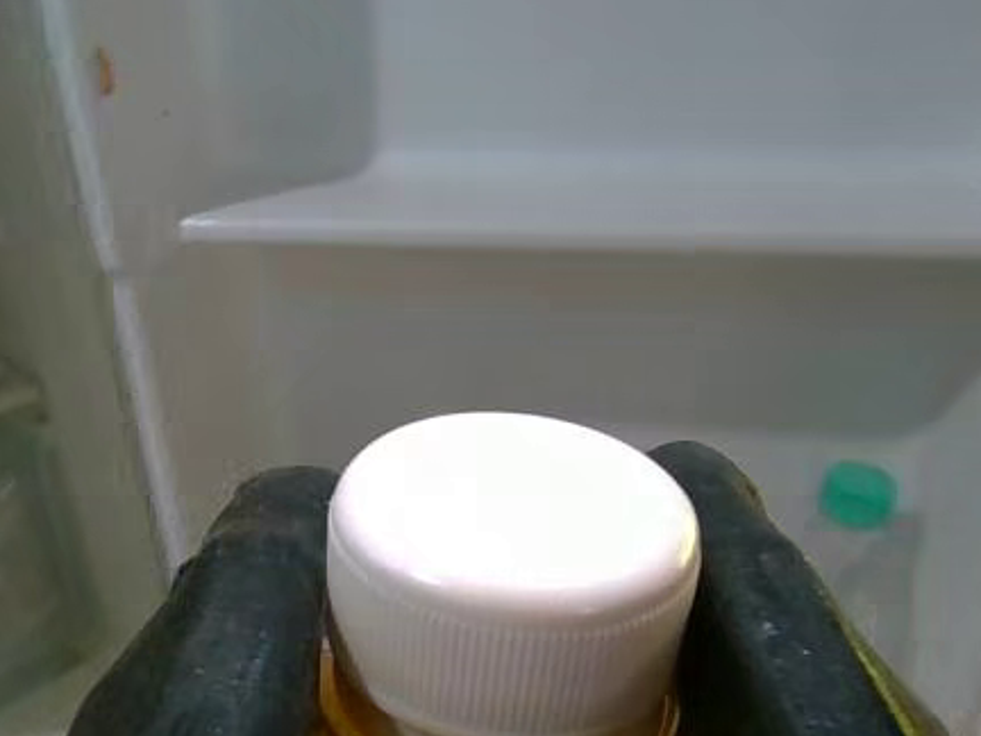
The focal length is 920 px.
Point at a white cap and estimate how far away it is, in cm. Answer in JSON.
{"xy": [512, 550], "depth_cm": 6.6}
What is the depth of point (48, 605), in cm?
61.1
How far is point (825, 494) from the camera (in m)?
0.354
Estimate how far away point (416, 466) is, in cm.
7.6
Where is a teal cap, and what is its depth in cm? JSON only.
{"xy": [854, 494], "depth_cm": 34.6}
